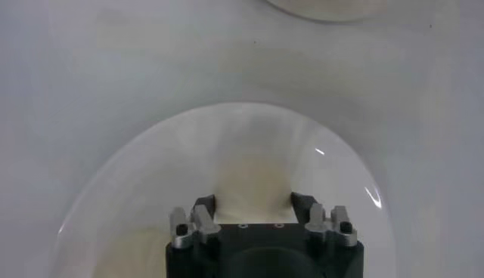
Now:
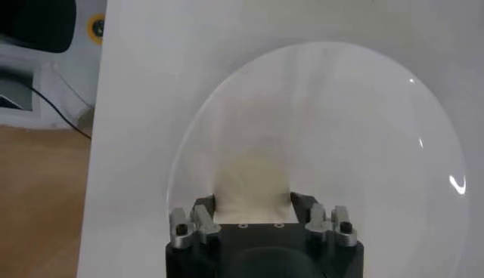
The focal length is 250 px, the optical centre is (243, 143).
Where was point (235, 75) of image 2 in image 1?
[133, 142]
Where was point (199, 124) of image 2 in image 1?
[92, 196]
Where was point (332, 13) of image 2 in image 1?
[255, 66]
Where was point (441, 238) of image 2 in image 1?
out of view
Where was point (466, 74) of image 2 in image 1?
[396, 128]
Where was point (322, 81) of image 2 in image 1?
[239, 142]
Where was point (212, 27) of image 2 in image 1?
[118, 82]
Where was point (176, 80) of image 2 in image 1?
[74, 141]
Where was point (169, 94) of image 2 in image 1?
[65, 156]
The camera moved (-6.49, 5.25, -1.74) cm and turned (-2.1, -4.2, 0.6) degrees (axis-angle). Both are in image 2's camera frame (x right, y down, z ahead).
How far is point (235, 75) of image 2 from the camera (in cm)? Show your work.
Match in image 1: (133, 142)
Lens distortion: small
With the camera's turn undone = (133, 142) rotated by (2.1, 4.2, -0.6) degrees = (154, 134)
Shift in x = 154 - 235 = -81 px
Pixels from centre = 154 - 243 = -89 px
Depth = (focal length * move right - pixels from centre * move ahead) / shift = (250 * (-6.49) - (-89) * (-1.74)) / (-81) = (-1622.5 - 154.86) / (-81) = -1777.36 / (-81) = 21.9 cm
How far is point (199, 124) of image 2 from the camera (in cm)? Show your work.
Match in image 1: (92, 196)
Lens distortion: small
With the camera's turn undone = (92, 196) rotated by (2.1, 4.2, -0.6) degrees = (117, 186)
Shift in x = 117 - 199 = -82 px
Pixels from centre = 117 - 243 = -126 px
Depth = (focal length * move right - pixels from centre * move ahead) / shift = (250 * (-6.49) - (-126) * (-1.74)) / (-82) = (-1622.5 - 219.24) / (-82) = -1841.74 / (-82) = 22.5 cm
